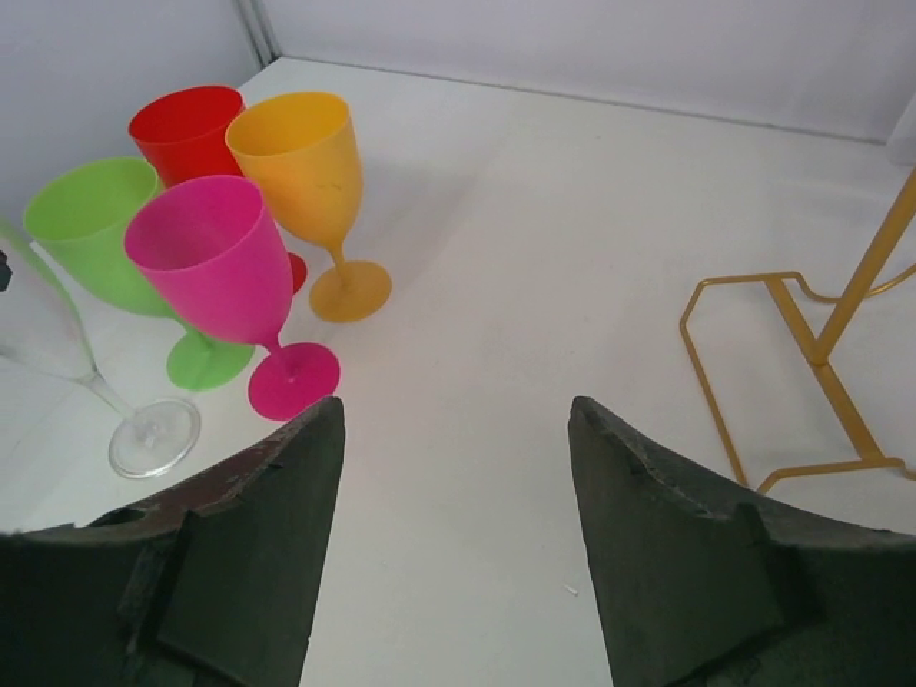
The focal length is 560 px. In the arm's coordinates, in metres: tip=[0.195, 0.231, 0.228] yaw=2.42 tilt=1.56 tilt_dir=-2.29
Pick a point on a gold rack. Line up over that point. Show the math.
Gold rack: at (819, 347)
Where the gripper would land: (500, 608)
Gap right in the picture ≈ 0.210 m
Gap up in the picture ≈ 0.132 m
Picture right, in the arm's axes = (cos(yaw), sin(yaw)) = (cos(2.42), sin(2.42)) = (-0.751, 0.661)
Picture up, in the arm's axes = (-sin(yaw), cos(yaw)) = (-0.661, -0.751)
Move = gap right × picture right + gap up × picture up = 0.210 × (-0.751, 0.661) + 0.132 × (-0.661, -0.751) = (-0.245, 0.040) m
New position = tip + move = (0.195, 0.231) + (-0.245, 0.040) = (-0.050, 0.271) m
Distance to move = √((-0.245)² + 0.040²) = 0.248 m
Lined up before the move (within 0.02 m)? 0.248 ≥ 0.02, so no
